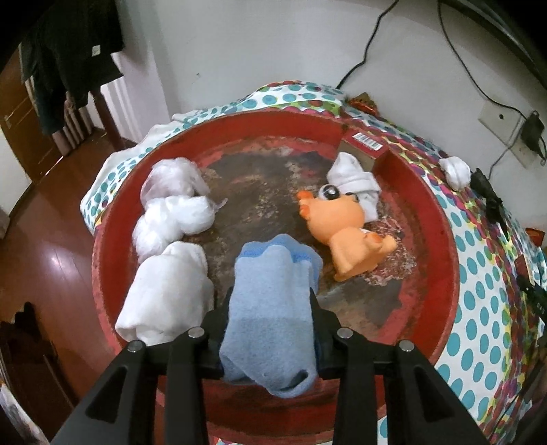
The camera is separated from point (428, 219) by 171 millimetres.
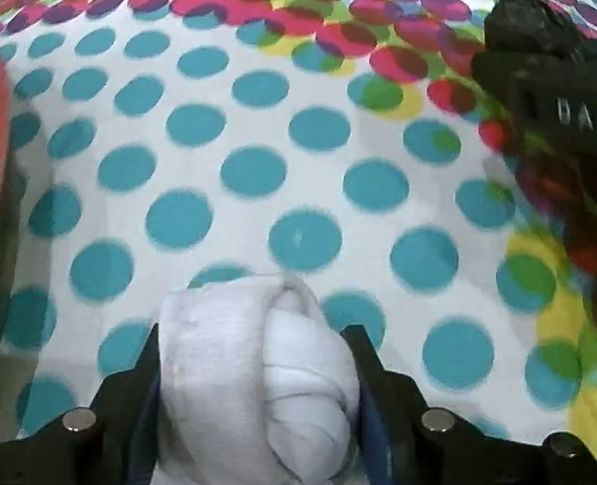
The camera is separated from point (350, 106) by 178 millimetres.
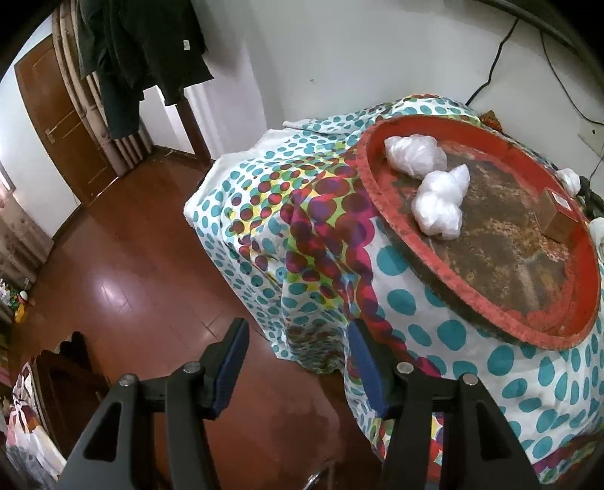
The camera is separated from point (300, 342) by 409 millimetres.
